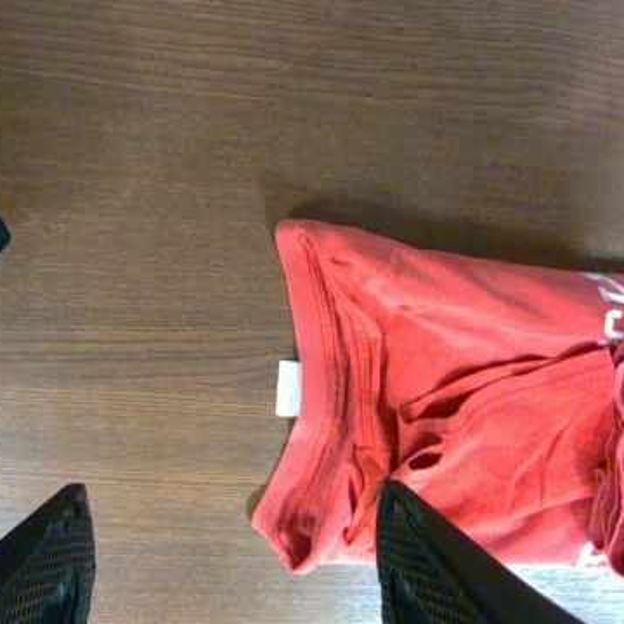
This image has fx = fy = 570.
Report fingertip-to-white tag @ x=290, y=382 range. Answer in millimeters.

250 millimeters

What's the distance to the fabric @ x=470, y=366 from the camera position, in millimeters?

333 millimeters

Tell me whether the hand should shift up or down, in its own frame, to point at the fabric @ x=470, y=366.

Down

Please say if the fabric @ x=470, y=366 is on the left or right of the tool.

Right

